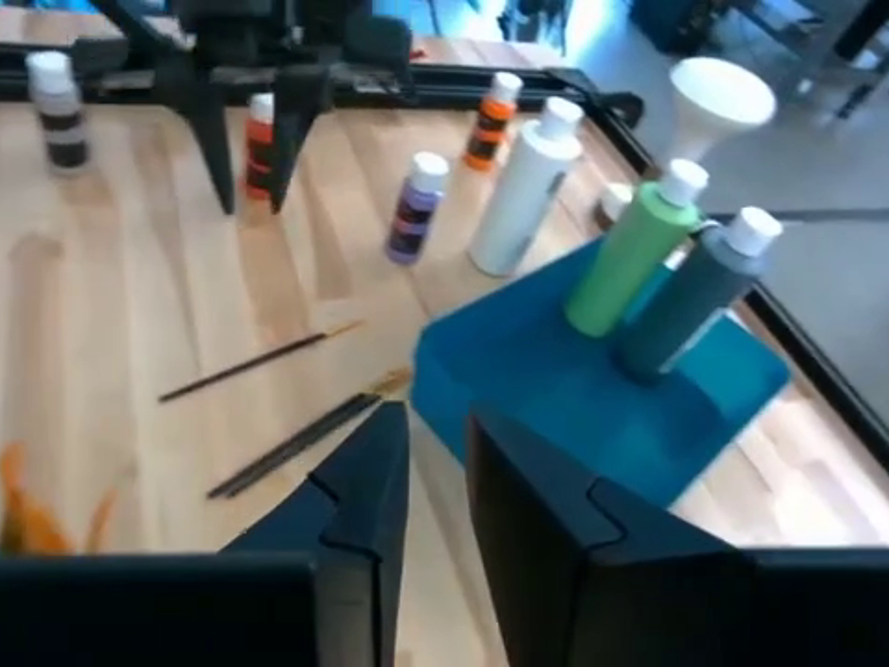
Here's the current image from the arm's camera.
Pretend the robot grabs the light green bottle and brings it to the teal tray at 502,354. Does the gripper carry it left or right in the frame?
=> Left
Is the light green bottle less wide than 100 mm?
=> Yes
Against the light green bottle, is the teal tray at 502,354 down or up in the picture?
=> Down
